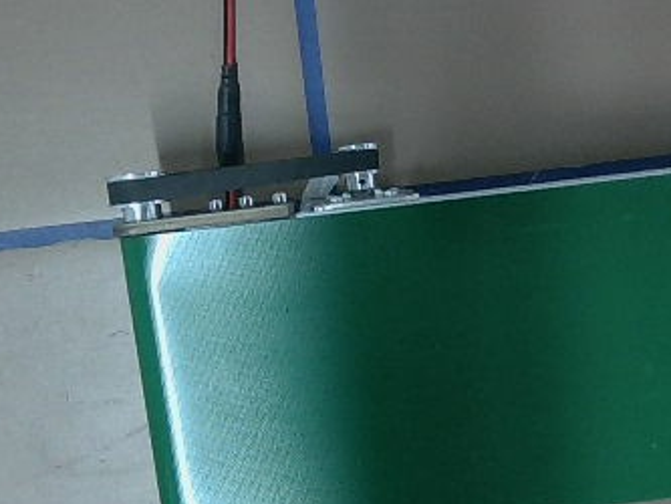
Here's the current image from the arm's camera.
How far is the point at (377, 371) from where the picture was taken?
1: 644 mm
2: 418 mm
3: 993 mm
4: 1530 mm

2

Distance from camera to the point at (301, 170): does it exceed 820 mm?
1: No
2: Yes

1

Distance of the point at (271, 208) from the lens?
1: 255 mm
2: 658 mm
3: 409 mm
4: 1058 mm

3

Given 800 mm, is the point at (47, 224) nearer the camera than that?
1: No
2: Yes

2

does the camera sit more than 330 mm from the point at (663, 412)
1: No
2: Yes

2

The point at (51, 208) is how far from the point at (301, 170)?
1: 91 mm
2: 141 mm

2

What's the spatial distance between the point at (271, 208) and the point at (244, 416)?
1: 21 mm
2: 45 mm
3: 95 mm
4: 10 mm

3

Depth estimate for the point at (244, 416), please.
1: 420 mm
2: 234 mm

1

